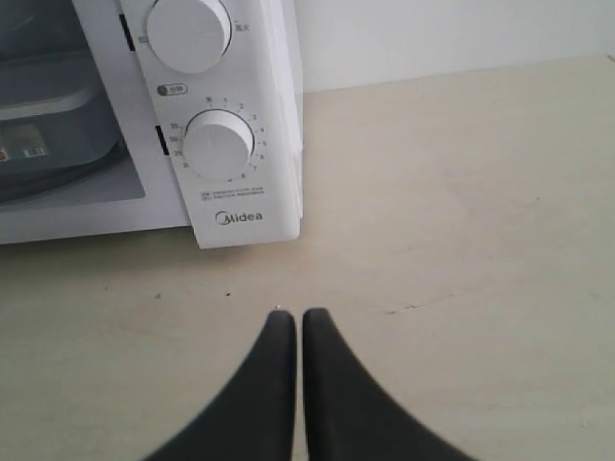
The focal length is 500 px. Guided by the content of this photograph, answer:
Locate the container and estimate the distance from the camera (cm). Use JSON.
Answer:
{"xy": [36, 139], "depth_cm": 39.9}

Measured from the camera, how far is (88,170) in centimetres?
43.0

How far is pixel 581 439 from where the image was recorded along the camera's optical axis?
10.66 inches

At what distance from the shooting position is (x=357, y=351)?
0.33 meters

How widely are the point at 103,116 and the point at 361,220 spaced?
0.23 meters

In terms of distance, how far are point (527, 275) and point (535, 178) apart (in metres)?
0.13

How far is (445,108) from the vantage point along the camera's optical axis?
58.6 centimetres

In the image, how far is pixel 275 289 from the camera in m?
0.38

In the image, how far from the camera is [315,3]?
1.941ft

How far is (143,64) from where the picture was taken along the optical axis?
0.989 ft

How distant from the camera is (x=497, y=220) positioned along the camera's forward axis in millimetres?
417

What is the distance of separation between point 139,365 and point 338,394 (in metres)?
0.29

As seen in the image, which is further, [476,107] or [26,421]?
[476,107]

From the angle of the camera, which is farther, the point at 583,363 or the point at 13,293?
the point at 13,293

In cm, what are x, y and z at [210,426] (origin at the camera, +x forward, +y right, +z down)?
(7.1, -1.3, 2.7)

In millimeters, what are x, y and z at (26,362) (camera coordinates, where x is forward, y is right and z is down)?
(356, -195, 92)

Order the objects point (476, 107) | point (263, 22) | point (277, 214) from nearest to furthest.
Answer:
point (263, 22) < point (277, 214) < point (476, 107)

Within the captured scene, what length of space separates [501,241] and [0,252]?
43.4 cm
